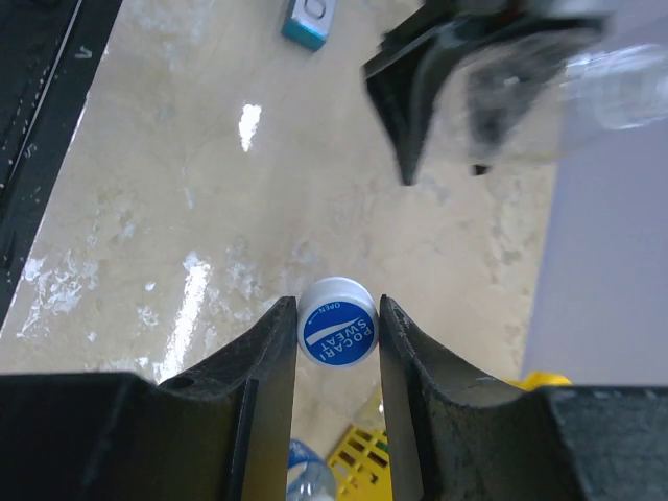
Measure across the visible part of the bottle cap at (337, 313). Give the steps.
Real span: about 3.1 cm
Edges: (337, 277), (337, 366)
Span in pixels = 366 - 277 = 89 px
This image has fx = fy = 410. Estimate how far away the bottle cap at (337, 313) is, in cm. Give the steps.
Distance = focal length * real span / span in pixels = 410 * 3.1 / 89 = 14.3 cm
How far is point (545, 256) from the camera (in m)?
0.721
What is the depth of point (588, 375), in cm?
61.0
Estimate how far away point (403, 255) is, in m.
0.577
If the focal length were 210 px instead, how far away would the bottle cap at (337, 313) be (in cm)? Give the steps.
Distance = focal length * real span / span in pixels = 210 * 3.1 / 89 = 7.3 cm
